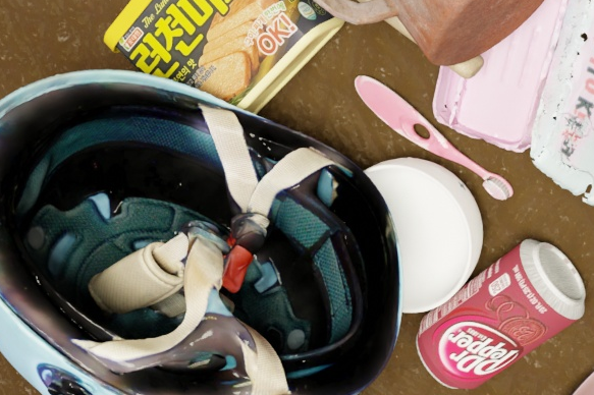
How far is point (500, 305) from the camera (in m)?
0.613
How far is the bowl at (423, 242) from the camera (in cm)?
64.8
